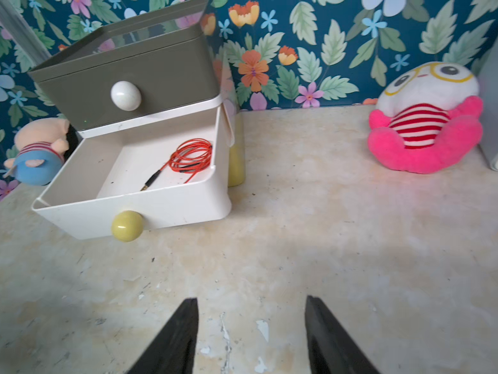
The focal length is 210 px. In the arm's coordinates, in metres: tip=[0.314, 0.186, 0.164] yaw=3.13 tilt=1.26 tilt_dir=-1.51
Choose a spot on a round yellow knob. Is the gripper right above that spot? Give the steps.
Round yellow knob: at (127, 223)
Spot straight below the gripper: (283, 367)
Error right in the image ~ -0.124 m
Error up in the image ~ 0.089 m
Image right, in the arm's axes = (cos(yaw), sin(yaw)) = (cos(3.13), sin(3.13)) = (-1.000, 0.012)
Image up, in the arm's axes = (-sin(yaw), cos(yaw)) = (-0.012, -1.000)
Move = error right * image right + error up * image up = -0.124 * (-1.000, 0.012) + 0.089 * (-0.012, -1.000) = (0.123, -0.090) m
New position = tip + move = (0.314, 0.186) + (0.123, -0.090) = (0.437, 0.096) m
Length of the move = sqrt(0.123**2 + (-0.090)**2) = 0.152 m
Lined up (within 0.02 m)? 0.152 >= 0.02, so no
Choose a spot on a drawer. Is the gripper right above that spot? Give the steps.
Drawer: at (93, 189)
Spot straight below the gripper: (283, 367)
Error right in the image ~ -0.223 m
Error up in the image ~ 0.167 m
Image right, in the arm's axes = (cos(yaw), sin(yaw)) = (cos(3.13), sin(3.13)) = (-1.000, 0.012)
Image up, in the arm's axes = (-sin(yaw), cos(yaw)) = (-0.012, -1.000)
Move = error right * image right + error up * image up = -0.223 * (-1.000, 0.012) + 0.167 * (-0.012, -1.000) = (0.221, -0.170) m
New position = tip + move = (0.314, 0.186) + (0.221, -0.170) = (0.535, 0.016) m
Length of the move = sqrt(0.221**2 + (-0.170)**2) = 0.279 m
Lined up (within 0.02 m)? 0.279 >= 0.02, so no
